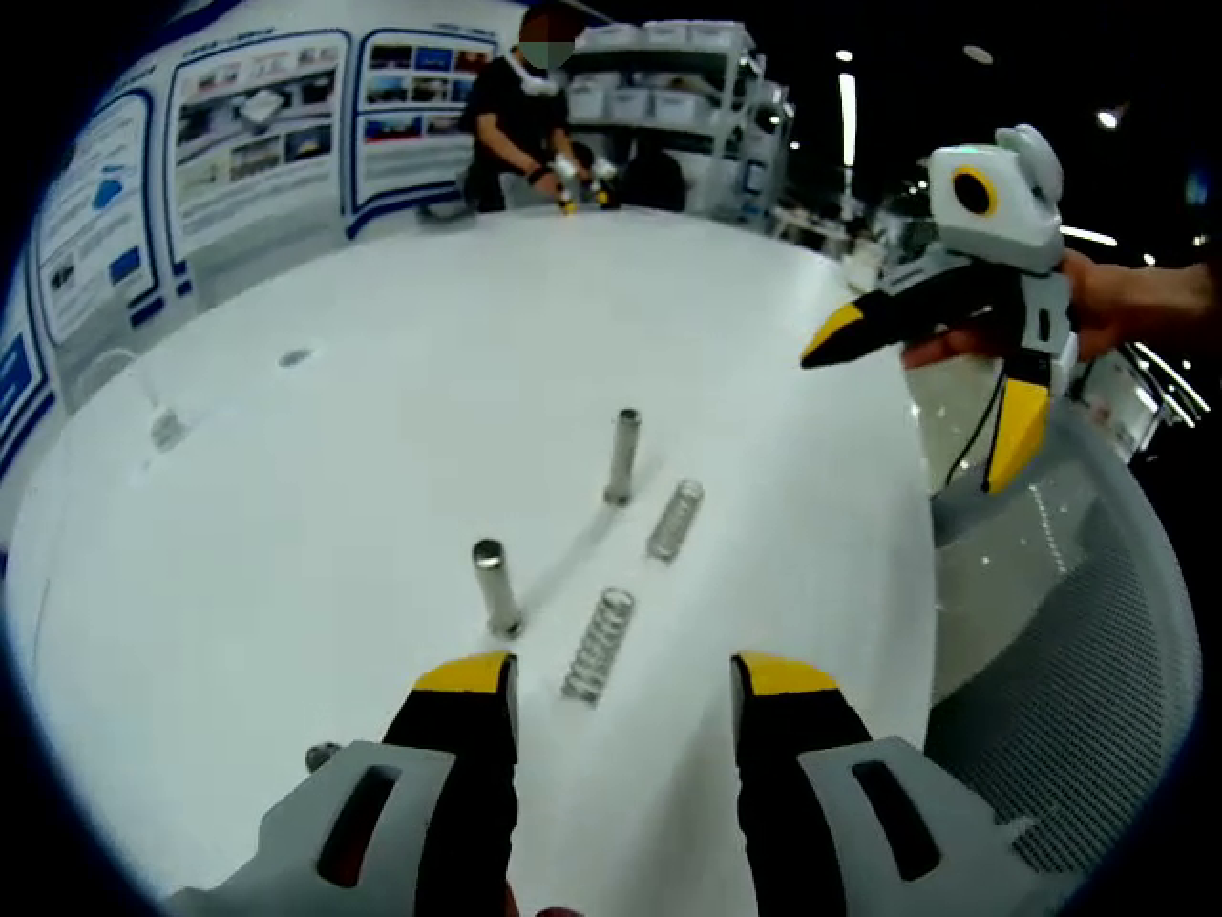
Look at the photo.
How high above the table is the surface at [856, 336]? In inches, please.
approximately 4.4 inches
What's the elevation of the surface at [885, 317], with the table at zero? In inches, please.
approximately 5.1 inches
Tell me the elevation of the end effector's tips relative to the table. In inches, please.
approximately 1.9 inches
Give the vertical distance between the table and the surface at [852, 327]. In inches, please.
approximately 4.6 inches
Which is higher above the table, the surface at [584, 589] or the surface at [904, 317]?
the surface at [904, 317]
